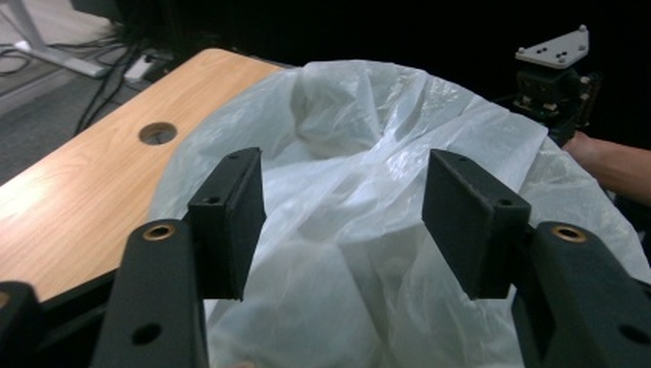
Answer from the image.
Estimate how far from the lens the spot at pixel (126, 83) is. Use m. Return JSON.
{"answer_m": 1.562}
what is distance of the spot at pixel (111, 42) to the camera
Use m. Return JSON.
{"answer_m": 1.795}
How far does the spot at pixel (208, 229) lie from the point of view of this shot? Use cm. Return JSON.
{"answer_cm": 7.8}
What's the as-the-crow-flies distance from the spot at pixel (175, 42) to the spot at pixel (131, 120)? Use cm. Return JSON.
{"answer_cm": 121.1}
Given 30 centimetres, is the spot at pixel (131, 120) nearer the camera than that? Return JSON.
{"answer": false}
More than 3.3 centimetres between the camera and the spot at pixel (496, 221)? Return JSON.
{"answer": true}
